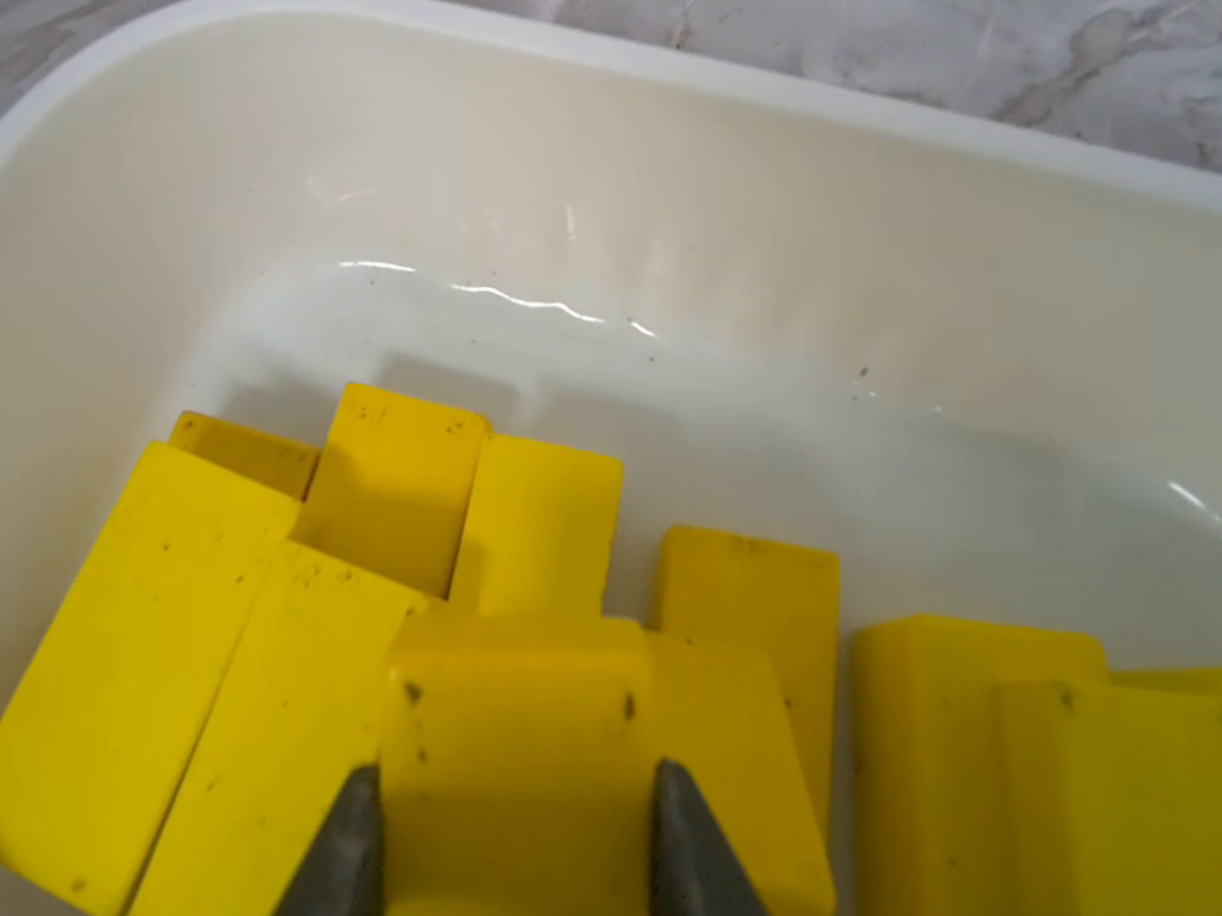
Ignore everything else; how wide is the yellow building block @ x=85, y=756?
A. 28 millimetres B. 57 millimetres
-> A
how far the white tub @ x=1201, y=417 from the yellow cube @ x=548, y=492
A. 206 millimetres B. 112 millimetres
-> B
